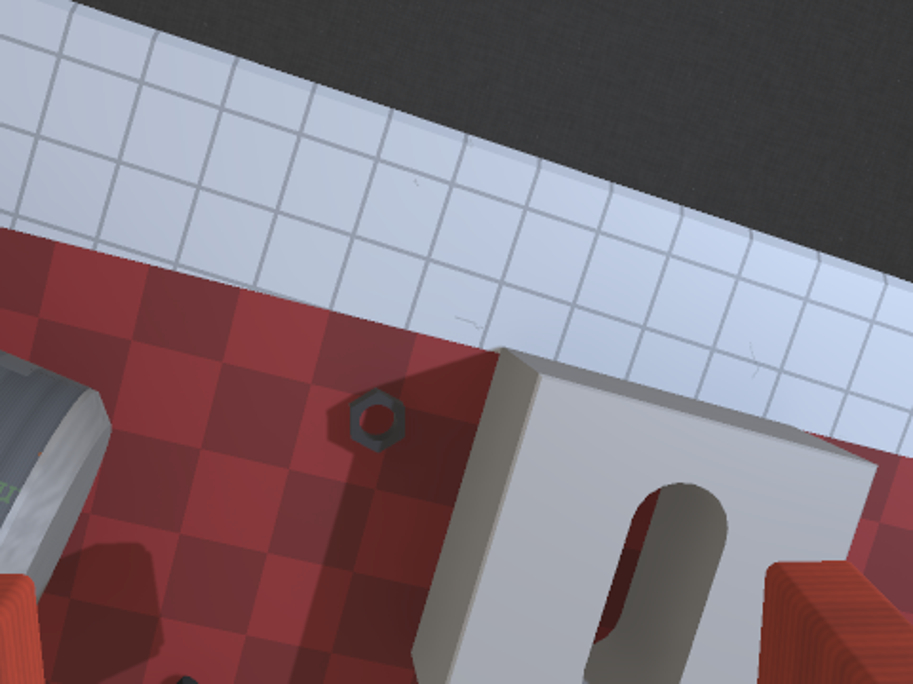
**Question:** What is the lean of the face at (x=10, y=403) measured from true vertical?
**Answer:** 26 deg

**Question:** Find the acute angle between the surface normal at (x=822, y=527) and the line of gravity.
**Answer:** 0 deg

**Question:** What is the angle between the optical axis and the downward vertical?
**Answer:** 12 deg

